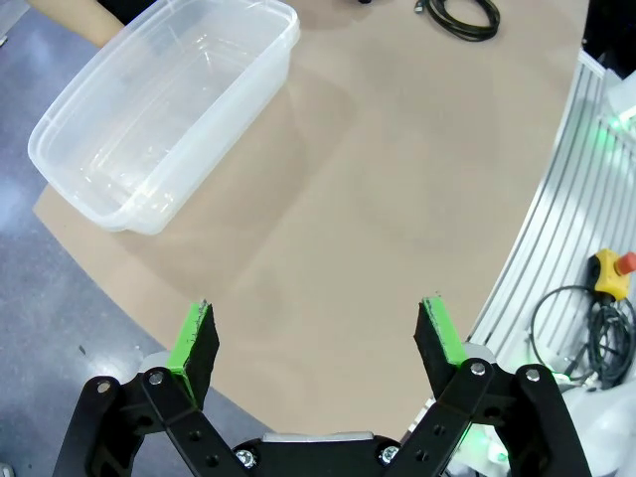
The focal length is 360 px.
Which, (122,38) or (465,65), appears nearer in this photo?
(122,38)

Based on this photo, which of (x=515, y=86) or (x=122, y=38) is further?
(x=515, y=86)

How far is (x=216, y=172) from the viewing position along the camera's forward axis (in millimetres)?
438

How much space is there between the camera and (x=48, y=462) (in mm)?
1089

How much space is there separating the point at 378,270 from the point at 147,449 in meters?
1.324

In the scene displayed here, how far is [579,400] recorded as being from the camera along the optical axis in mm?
321

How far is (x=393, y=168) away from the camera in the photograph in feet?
1.457

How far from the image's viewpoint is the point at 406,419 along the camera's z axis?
37.1 centimetres

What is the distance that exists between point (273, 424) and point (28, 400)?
5.242 ft

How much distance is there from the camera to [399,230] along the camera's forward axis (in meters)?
0.425

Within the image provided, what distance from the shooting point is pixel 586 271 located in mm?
567

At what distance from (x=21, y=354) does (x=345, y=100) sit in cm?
174.5

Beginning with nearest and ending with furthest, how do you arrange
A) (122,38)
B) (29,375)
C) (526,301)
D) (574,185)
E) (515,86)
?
(122,38) < (515,86) < (526,301) < (574,185) < (29,375)

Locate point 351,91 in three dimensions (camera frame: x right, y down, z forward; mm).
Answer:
(47, -212, 471)

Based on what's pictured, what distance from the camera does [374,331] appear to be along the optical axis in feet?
1.298

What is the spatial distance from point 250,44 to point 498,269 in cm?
45.6

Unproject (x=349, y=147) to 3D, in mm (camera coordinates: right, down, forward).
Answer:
(40, -124, 450)

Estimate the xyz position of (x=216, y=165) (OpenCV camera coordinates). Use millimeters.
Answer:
(-128, -99, 435)

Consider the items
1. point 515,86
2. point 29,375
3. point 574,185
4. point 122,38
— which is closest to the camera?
point 122,38

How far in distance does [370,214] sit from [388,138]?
110 mm

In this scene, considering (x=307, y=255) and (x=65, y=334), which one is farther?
(x=65, y=334)

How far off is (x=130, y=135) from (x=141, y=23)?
15.9cm

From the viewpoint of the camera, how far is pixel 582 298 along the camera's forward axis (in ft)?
1.814
